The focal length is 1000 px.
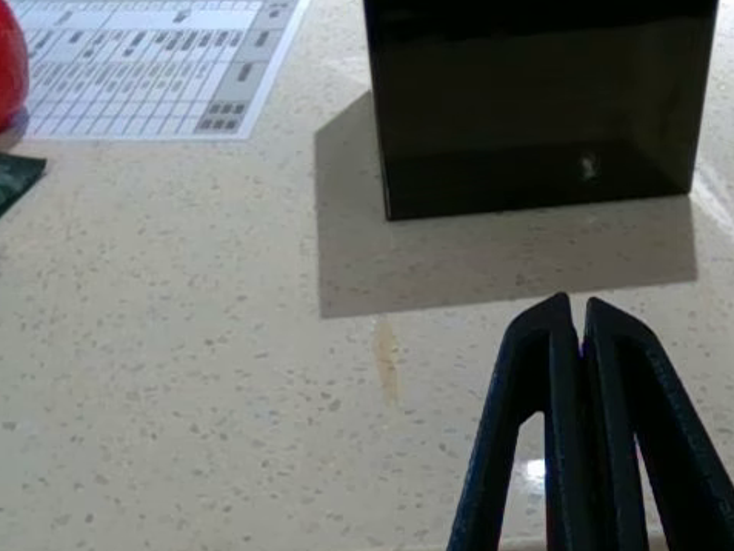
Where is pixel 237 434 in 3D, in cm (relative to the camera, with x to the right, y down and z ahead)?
(-4.2, 5.3, 33.7)

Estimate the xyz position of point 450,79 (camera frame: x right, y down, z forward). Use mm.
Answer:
(32, -73, 392)

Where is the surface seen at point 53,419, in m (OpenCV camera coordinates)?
(-0.105, 0.050, 0.354)

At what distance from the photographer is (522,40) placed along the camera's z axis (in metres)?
0.383

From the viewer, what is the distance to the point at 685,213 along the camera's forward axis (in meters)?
0.419

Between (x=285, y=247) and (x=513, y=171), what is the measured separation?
98mm

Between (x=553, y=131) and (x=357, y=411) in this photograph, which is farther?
(x=553, y=131)

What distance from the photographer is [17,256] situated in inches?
17.19

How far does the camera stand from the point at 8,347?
0.388 metres

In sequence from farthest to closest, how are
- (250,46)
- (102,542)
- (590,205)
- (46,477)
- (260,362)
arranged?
(250,46), (590,205), (260,362), (46,477), (102,542)

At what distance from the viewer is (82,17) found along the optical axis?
645 millimetres

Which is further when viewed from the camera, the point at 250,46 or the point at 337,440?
the point at 250,46

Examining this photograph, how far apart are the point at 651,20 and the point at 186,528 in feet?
0.811

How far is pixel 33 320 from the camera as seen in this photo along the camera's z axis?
1.311ft

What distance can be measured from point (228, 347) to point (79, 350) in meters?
0.055

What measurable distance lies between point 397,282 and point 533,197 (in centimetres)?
7.3

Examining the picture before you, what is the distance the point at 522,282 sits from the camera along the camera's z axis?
1.282 ft

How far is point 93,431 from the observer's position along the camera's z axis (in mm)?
346

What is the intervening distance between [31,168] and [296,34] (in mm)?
183

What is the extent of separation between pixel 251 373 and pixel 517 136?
14.3 centimetres

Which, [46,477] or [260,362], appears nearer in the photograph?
[46,477]

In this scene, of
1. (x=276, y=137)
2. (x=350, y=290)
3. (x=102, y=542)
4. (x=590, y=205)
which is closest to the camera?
(x=102, y=542)

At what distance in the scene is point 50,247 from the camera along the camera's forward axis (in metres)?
0.441
